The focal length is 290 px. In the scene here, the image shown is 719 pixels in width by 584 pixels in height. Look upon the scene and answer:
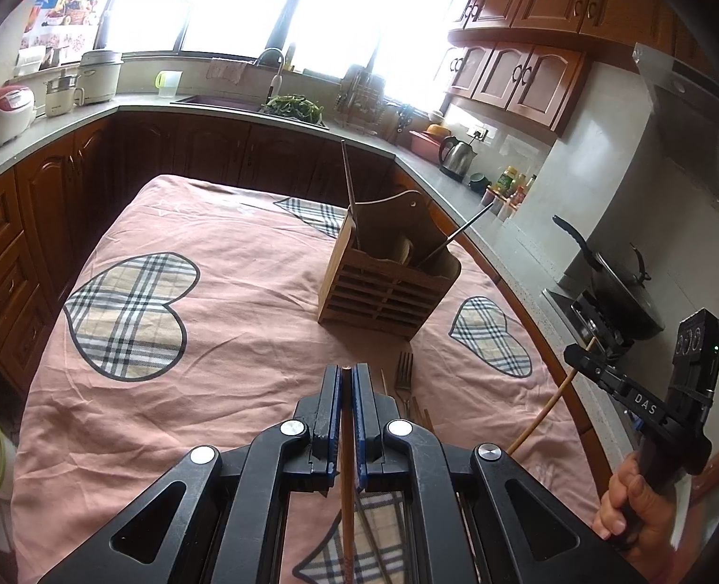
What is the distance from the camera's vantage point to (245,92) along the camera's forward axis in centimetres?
134.1

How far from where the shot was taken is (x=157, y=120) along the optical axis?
2.980ft

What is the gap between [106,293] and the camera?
253 mm

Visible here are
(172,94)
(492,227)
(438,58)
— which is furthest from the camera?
(438,58)

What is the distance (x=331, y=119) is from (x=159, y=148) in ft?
3.243

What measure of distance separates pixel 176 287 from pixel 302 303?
0.169m

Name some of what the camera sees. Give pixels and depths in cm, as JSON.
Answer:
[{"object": "fork", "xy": [403, 373], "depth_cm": 35.9}, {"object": "slatted wooden holder", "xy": [386, 290], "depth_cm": 35.1}]

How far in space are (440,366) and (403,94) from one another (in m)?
2.043

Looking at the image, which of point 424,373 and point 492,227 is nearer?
point 424,373

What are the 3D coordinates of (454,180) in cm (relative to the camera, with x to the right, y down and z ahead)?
(52.5, -60.9, 145.6)

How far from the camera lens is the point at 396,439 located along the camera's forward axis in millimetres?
68

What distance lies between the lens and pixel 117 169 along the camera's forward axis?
97.2 cm

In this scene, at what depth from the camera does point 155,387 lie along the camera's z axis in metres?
0.212

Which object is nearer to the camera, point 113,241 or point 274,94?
point 113,241

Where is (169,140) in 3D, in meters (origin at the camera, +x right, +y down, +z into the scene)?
(-0.856, -0.708, 0.995)

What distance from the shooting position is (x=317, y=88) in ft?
4.737

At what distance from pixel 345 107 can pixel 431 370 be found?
157.4cm

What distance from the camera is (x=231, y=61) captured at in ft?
3.898
